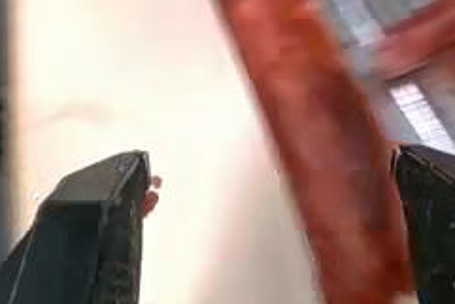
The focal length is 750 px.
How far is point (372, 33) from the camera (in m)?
0.265
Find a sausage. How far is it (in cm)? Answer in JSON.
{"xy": [331, 146], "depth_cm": 11.3}
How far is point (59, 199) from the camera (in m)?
0.079
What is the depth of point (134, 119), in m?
0.289
